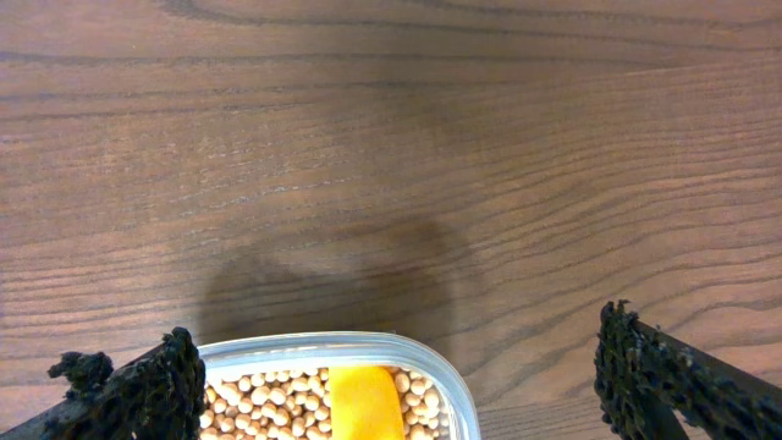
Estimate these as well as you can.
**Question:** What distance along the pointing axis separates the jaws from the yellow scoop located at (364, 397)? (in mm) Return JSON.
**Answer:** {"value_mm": 48}

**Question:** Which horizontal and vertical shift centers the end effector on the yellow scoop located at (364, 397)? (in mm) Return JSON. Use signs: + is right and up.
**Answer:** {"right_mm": -10, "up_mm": -67}

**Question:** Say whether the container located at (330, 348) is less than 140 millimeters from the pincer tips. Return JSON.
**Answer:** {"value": true}

